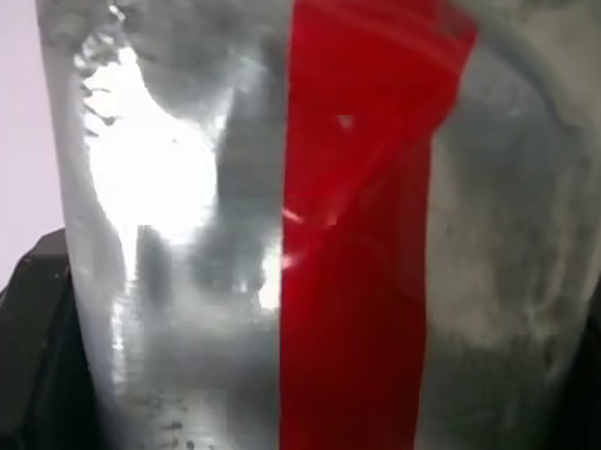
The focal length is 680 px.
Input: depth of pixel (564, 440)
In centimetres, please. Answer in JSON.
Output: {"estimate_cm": 7.1}
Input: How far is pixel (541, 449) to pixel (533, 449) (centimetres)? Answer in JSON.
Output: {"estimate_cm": 0.2}
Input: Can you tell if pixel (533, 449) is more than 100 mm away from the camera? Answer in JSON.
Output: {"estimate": false}
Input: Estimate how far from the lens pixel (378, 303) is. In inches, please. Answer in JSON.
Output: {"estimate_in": 2.3}
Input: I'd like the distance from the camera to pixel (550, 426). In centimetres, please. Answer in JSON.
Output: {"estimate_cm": 7.1}
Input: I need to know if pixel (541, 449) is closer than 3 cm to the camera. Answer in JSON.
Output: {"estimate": false}
